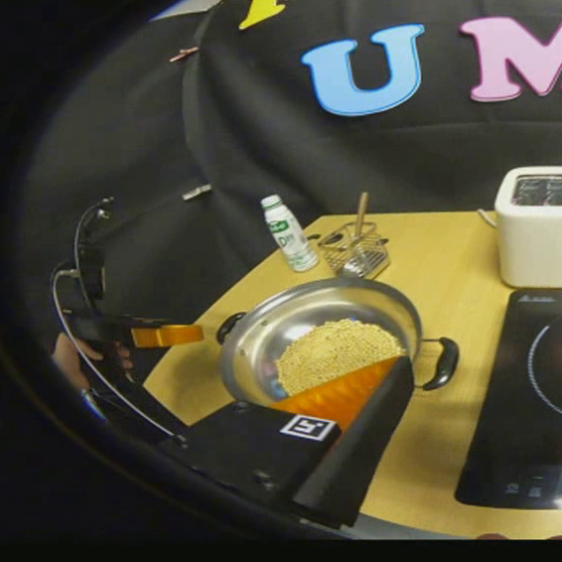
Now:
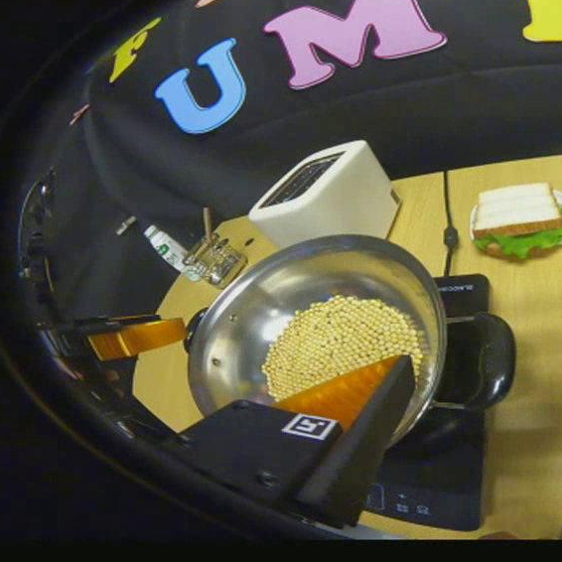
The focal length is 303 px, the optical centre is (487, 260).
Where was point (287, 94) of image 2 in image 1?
[461, 102]
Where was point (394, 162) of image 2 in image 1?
hidden
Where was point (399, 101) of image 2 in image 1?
out of view
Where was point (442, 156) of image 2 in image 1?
out of view
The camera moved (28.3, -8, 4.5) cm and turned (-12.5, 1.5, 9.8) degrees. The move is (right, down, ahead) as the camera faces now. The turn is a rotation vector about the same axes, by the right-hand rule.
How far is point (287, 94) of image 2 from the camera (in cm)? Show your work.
Match in image 1: (461, 102)
Lens distortion: too large to triangulate
Depth ~ 44.1 cm
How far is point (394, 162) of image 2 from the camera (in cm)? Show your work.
Match in image 1: hidden, so can't triangulate
Depth ~ 63.9 cm
